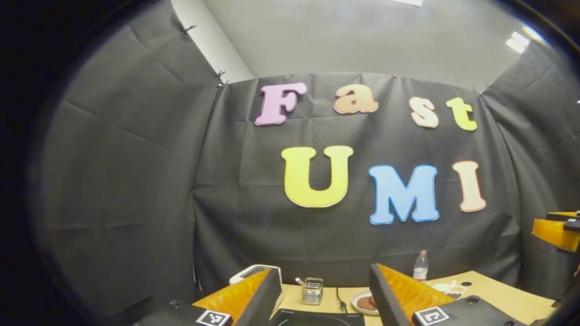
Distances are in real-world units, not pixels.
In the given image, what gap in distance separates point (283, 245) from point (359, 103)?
0.986 meters

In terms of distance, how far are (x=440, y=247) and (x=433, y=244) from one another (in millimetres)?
51

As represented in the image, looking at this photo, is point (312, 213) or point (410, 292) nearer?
point (410, 292)

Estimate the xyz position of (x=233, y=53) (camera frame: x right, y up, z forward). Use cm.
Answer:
(-82.2, 169.5, 209.2)

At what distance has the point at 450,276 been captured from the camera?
53.6 cm

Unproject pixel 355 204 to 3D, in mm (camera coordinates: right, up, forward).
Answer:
(309, -222, 839)

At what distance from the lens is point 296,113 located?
3.565 ft

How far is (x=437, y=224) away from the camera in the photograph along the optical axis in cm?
69.2

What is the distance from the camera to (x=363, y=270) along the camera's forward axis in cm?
72.1

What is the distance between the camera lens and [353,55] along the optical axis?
6.856 feet

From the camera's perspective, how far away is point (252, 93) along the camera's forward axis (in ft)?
4.009

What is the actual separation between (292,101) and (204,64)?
0.781 metres

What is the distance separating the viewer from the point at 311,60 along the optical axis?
230.9 cm

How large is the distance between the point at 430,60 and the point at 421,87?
1.464 m

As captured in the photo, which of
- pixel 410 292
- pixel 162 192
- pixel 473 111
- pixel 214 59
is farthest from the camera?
pixel 214 59

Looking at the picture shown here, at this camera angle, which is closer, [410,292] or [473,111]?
[410,292]

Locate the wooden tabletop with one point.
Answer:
[505, 292]

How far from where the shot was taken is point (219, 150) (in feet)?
3.511
